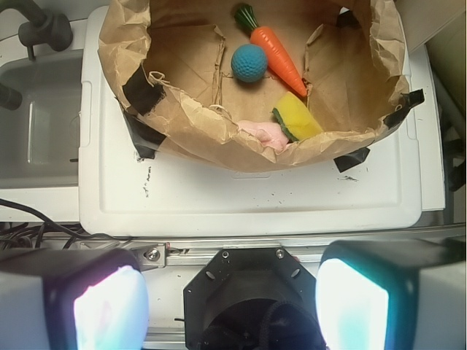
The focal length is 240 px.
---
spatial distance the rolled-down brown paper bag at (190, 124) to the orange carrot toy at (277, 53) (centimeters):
17.3
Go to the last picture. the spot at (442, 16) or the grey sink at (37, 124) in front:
spot at (442, 16)
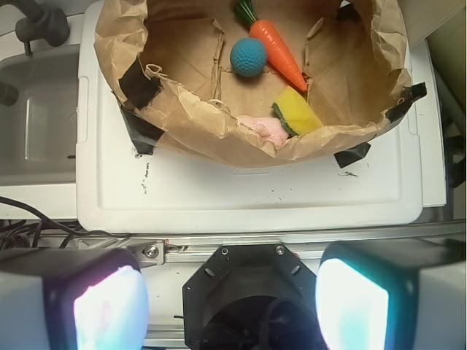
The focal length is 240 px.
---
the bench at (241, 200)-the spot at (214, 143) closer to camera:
spot at (214, 143)
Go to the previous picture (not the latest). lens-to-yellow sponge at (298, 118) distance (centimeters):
24.7
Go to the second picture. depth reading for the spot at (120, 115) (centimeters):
28.3
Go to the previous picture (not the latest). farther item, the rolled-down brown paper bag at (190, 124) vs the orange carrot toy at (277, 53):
orange carrot toy
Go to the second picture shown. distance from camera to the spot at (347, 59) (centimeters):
27.9
